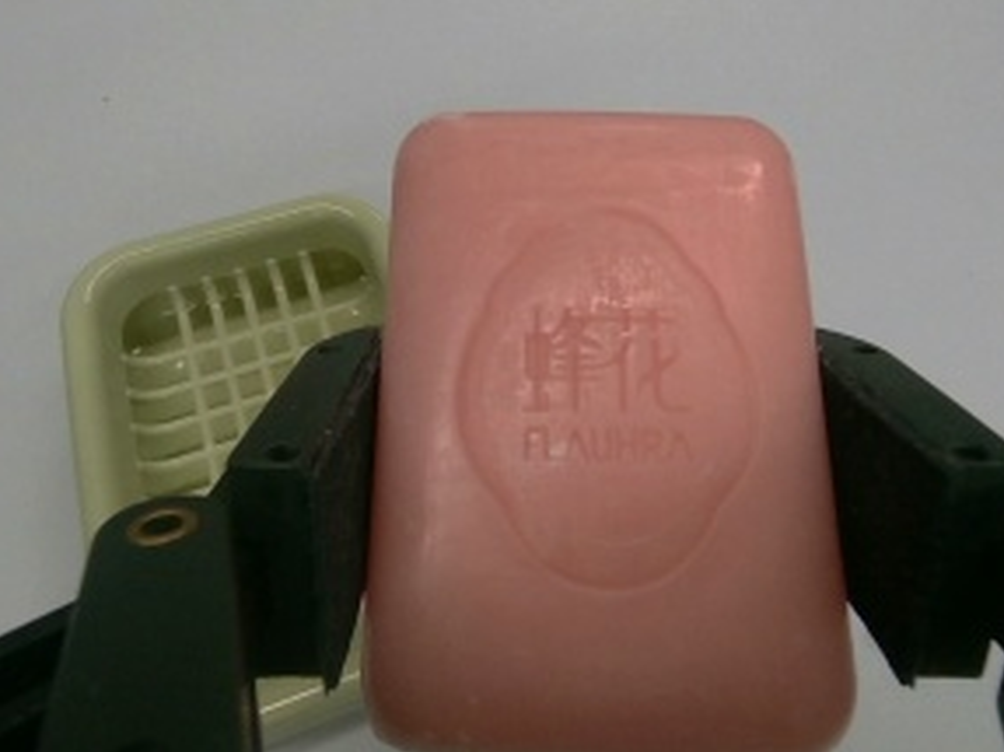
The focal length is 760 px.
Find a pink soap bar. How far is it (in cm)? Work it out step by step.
Location: (606, 603)
Edges: (379, 435), (823, 435)
Apparent size = 823 - 379 = 444 px
Physical size ≈ 4.8 cm
Depth = focal length × physical size / apparent size = 760 × 4.8 / 444 = 8.2 cm
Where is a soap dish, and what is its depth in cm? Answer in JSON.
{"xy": [201, 306], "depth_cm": 20.4}
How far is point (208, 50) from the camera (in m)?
0.267
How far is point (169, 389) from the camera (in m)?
0.193
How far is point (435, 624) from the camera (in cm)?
7.5
